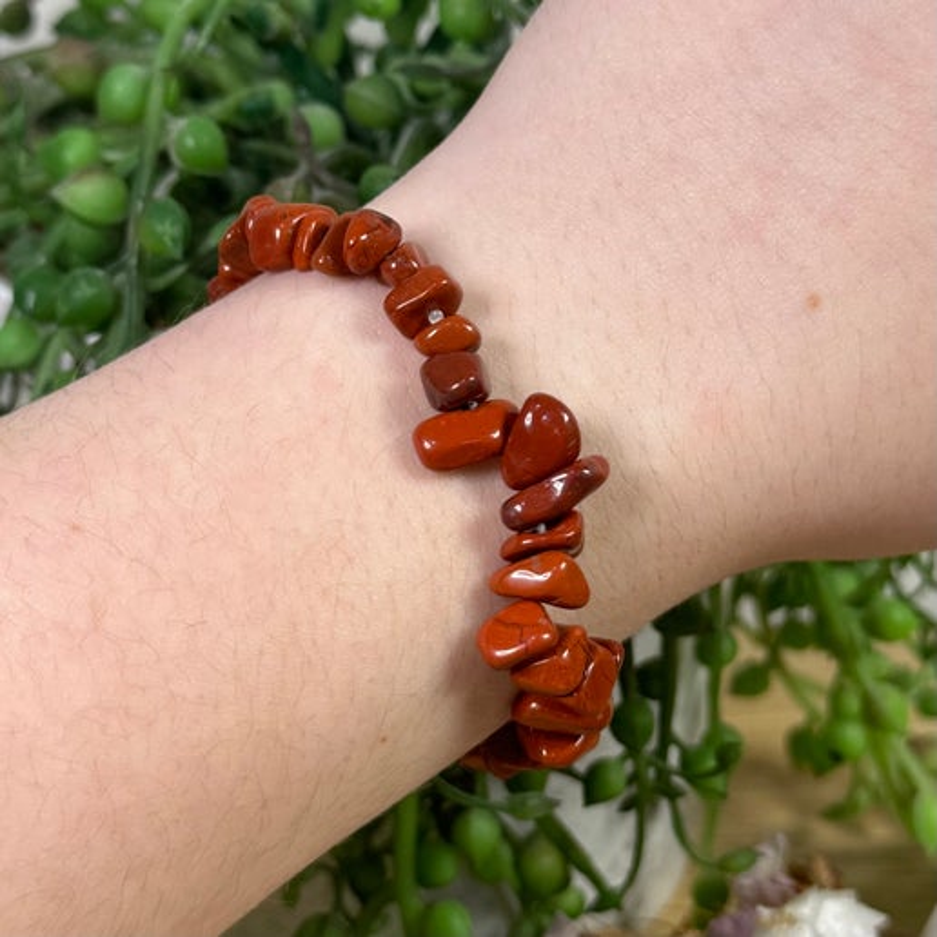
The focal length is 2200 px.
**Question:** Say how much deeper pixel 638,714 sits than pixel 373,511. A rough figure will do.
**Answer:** 62 mm

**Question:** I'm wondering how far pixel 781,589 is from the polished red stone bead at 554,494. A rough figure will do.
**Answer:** 100 mm

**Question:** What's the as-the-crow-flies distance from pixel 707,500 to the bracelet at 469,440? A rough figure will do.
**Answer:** 33 mm

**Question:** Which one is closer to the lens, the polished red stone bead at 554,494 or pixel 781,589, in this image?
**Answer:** the polished red stone bead at 554,494

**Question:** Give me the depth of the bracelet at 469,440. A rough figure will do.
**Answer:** 230 mm

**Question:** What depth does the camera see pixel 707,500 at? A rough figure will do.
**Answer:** 248 mm

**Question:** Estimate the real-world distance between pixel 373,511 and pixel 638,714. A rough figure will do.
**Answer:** 75 mm

